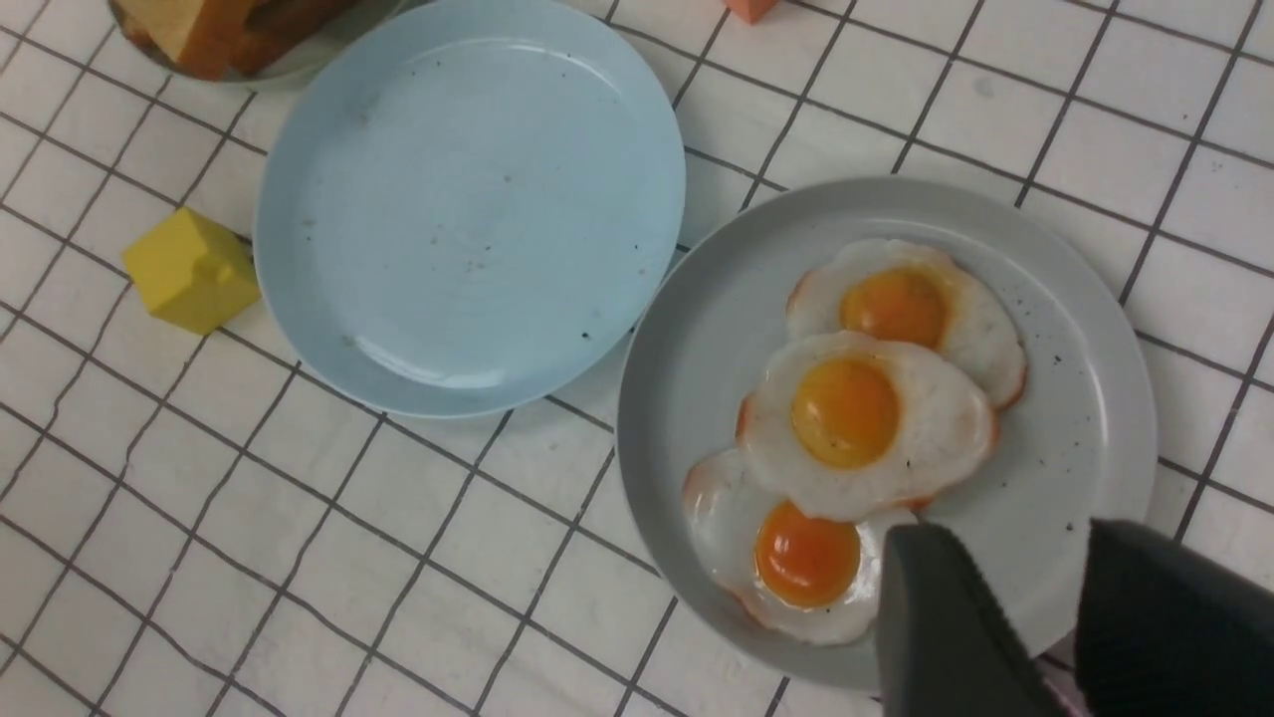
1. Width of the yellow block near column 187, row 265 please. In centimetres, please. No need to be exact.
5 cm
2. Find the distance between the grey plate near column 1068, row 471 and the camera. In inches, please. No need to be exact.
12 in
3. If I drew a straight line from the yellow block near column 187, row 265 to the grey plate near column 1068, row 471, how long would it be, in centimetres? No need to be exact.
35 cm
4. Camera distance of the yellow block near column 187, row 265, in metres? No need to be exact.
0.38 m
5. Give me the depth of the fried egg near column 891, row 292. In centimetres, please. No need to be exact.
34 cm
